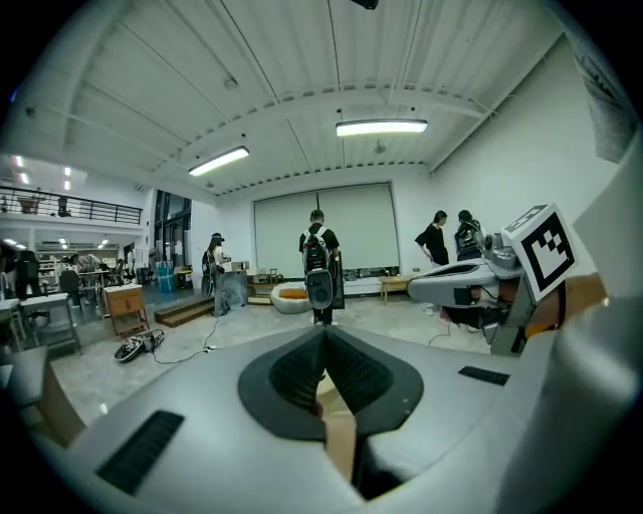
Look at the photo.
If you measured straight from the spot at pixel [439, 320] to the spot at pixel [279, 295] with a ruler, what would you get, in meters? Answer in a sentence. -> The real-world distance between the spot at pixel [439, 320] and the spot at pixel [279, 295] is approximately 2.8 m.
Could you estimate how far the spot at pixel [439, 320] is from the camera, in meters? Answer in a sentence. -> The camera is separated from the spot at pixel [439, 320] by 1.8 m.
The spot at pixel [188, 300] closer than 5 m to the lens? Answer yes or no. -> Yes
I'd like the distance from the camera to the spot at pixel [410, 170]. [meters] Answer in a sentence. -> From where the picture was taken, the spot at pixel [410, 170] is about 3.1 m away.
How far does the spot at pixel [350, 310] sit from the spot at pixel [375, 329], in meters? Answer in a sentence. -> distance from the spot at pixel [375, 329] to the spot at pixel [350, 310] is roughly 0.8 m
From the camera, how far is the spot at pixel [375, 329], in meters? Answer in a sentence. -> From the viewpoint of this photo, the spot at pixel [375, 329] is 1.9 m away.
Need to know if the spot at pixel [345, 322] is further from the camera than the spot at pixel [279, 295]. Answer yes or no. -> No
